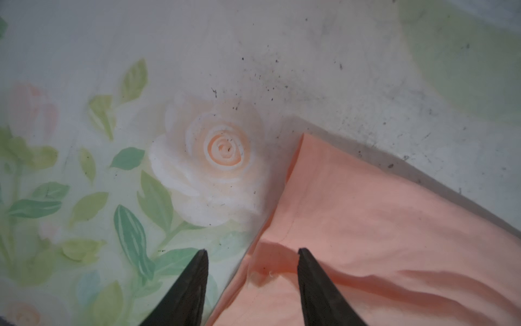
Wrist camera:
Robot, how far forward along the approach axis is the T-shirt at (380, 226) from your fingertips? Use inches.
Roughly 1.6 inches
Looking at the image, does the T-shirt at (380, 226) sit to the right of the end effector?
Yes
